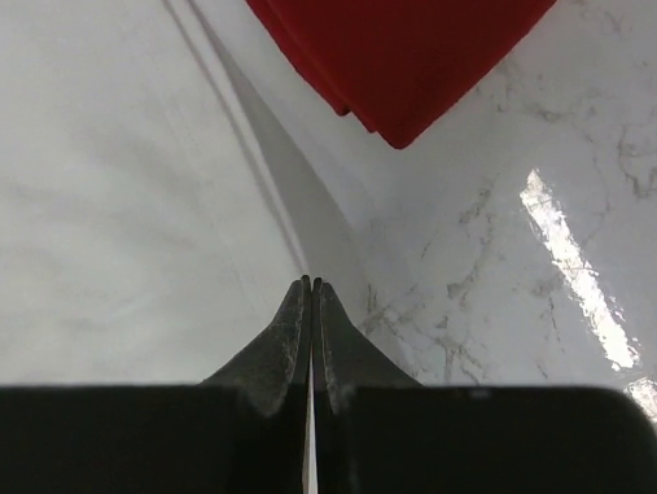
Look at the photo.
Question: Which is nearer to us in this shot, the point at x=22, y=1 or the point at x=652, y=186?
Answer: The point at x=652, y=186

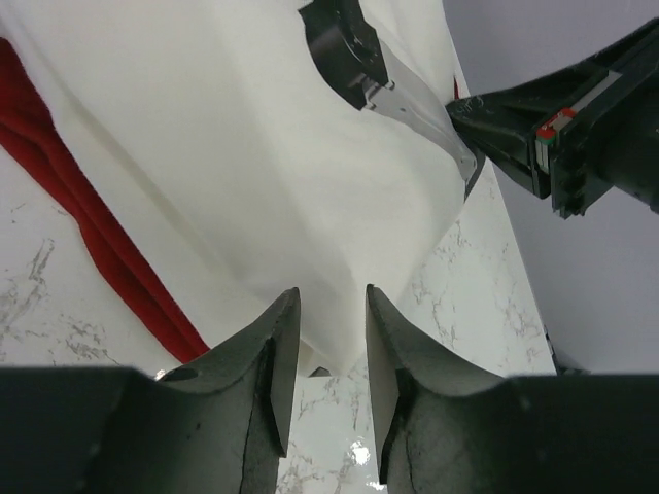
Question: Which is nearer to us in this shot, the point at x=194, y=156 or the point at x=514, y=120?
Answer: The point at x=194, y=156

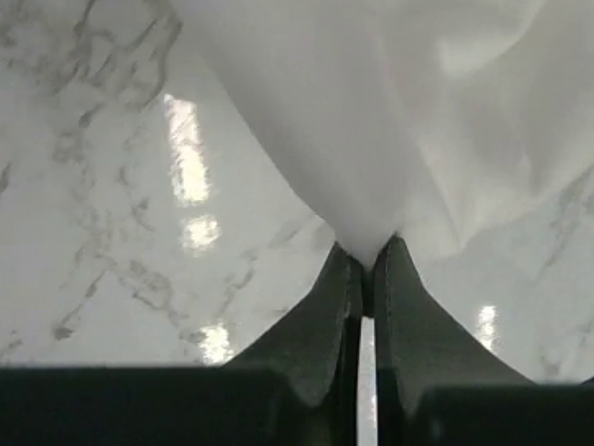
Question: Which is nearer to us in this shot, the point at x=86, y=23 or the point at x=127, y=212?
Answer: The point at x=86, y=23

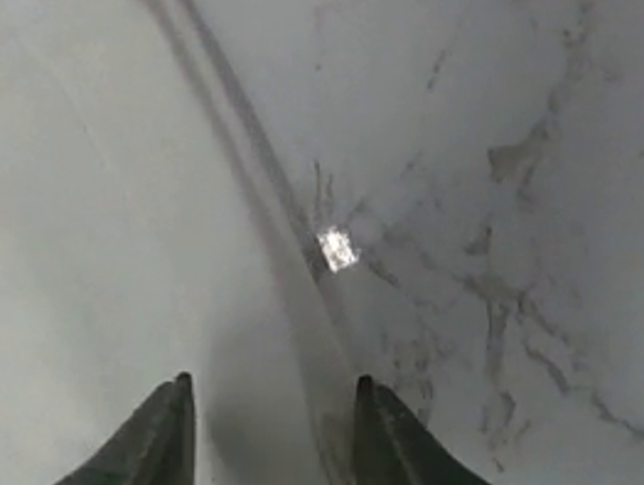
Question: Which is nearer to us in this shot, the point at x=551, y=124 or the point at x=325, y=468?
Answer: The point at x=551, y=124

